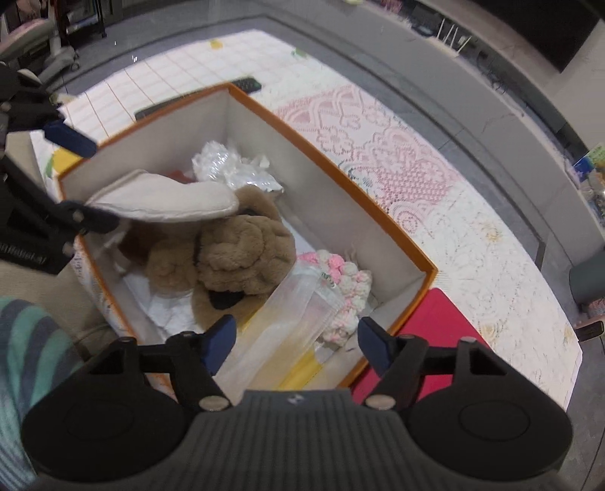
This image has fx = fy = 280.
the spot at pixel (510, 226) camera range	1.03 m
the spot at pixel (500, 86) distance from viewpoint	1.08 m
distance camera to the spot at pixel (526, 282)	0.39 m
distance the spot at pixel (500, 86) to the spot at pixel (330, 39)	1.08 m
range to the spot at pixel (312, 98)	0.45 m
